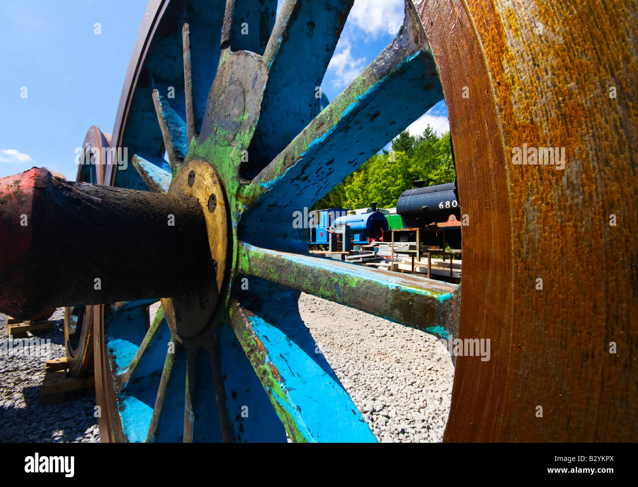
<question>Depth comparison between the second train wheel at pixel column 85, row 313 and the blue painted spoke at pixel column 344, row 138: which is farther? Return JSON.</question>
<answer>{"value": "second train wheel"}</answer>
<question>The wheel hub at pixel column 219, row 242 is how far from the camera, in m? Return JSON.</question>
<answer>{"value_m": 0.745}</answer>
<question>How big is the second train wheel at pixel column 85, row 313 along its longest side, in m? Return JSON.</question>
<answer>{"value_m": 0.999}</answer>
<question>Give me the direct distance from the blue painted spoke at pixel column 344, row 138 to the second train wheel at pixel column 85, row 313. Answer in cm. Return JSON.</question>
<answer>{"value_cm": 139.6}</answer>
